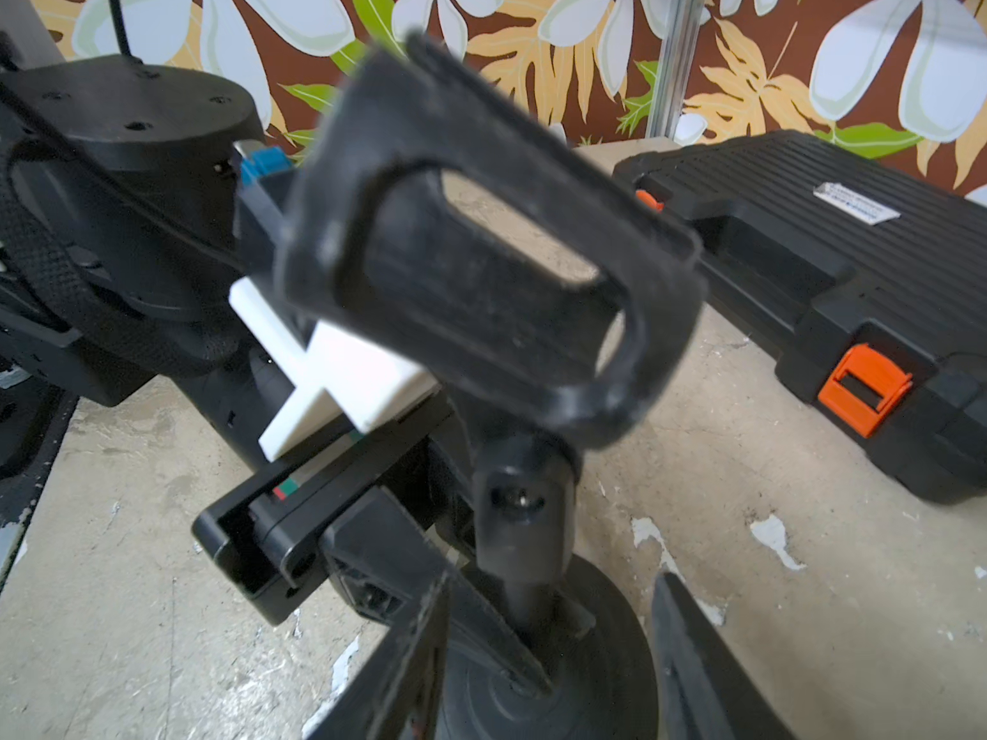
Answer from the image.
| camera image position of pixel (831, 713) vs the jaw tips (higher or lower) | lower |
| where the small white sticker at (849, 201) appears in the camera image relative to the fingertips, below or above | above |
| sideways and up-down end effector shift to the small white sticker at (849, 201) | right: 26.5 centimeters, up: 3.3 centimeters |
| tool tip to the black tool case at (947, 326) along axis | 17.9 centimeters |
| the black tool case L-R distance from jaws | right: 24.0 centimeters |
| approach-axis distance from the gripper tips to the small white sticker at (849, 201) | 33.8 centimeters |
